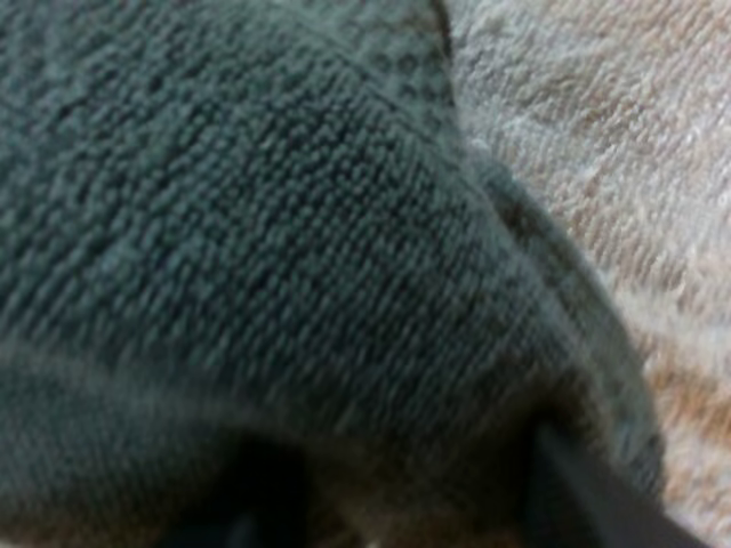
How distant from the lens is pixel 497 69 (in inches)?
5.79

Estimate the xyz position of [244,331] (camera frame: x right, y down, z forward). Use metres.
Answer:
(-0.016, 0.006, 0.086)

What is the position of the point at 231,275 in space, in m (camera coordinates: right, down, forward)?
(-0.017, -0.001, 0.085)

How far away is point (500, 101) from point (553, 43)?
0.015 meters

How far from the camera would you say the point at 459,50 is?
14.7cm

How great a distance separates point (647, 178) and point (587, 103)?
0.066 feet

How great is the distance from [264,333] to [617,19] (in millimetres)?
105

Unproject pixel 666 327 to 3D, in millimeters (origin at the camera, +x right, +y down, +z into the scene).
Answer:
(63, 9, 150)

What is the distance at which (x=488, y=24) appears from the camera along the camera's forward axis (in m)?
0.146

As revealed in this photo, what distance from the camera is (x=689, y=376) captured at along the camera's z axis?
5.96 inches

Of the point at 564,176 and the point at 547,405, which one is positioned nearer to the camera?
the point at 547,405

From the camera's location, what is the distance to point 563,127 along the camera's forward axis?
14.7 cm

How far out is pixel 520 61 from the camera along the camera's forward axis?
147 millimetres

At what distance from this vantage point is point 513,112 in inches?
5.81

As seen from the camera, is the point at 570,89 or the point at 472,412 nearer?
the point at 472,412

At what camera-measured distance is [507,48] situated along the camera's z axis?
14.6 centimetres

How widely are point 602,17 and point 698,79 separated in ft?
0.077

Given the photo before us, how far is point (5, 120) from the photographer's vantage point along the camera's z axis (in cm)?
8.1

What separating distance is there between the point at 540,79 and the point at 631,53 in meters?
0.019

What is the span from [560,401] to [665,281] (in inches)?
2.21

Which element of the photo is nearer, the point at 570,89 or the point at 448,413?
the point at 448,413
